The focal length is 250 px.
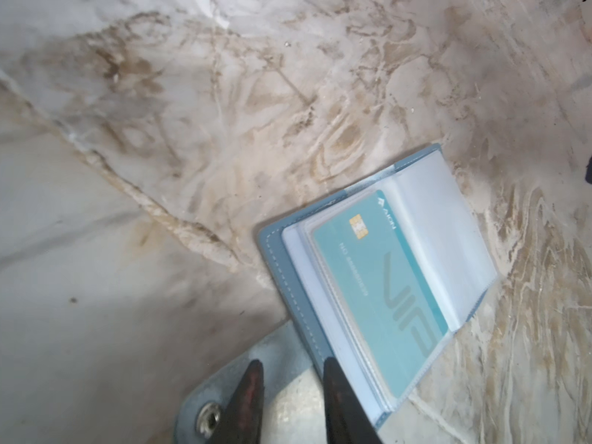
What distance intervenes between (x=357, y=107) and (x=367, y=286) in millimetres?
107

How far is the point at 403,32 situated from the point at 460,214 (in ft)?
0.472

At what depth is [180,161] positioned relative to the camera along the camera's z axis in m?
0.107

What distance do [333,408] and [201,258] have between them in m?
0.069

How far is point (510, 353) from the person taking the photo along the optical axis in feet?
0.597

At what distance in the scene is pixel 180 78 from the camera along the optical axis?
11.6cm

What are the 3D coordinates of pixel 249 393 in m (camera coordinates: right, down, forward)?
(-0.014, 0.049, 0.074)

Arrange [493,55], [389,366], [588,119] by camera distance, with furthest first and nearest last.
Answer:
[588,119] → [493,55] → [389,366]

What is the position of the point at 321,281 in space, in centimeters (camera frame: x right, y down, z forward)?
(1.2, 2.6, 11.6)

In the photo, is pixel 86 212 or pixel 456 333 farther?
pixel 456 333

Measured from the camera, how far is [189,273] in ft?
0.324

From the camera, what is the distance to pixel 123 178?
96 millimetres

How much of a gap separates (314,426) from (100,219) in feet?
0.386

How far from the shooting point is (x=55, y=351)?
0.077 m

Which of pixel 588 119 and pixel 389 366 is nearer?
pixel 389 366

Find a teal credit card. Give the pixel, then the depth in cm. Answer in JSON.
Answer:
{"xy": [376, 293], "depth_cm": 12.7}

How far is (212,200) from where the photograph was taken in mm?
110

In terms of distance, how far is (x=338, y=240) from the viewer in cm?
12.4
